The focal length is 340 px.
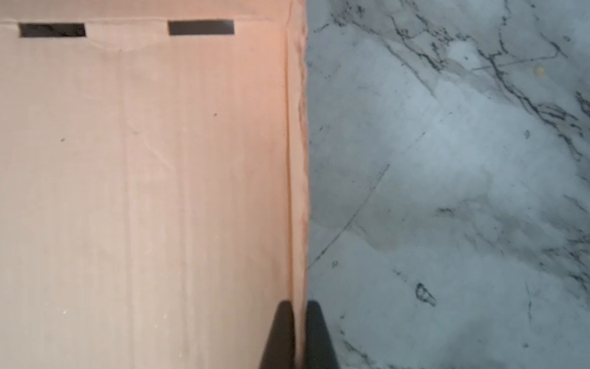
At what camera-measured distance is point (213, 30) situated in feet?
0.353

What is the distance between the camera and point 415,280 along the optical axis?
0.126 m

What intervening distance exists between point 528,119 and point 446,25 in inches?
1.81

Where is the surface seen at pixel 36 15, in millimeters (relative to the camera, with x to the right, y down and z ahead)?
(-87, -53, 108)

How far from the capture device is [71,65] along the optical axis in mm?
108

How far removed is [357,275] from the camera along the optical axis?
12.5cm

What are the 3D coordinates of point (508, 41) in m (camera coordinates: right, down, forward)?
(0.083, -0.052, 0.123)

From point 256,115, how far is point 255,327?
2.51 inches

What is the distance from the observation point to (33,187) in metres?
0.111

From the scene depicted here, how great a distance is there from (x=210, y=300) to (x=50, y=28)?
9.9cm

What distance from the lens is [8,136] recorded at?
110 mm

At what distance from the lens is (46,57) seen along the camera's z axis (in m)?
0.108

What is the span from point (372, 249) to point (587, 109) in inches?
3.87

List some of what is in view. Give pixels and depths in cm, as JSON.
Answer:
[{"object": "paper box", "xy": [96, 180], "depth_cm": 11.1}]

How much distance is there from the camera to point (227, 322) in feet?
0.377
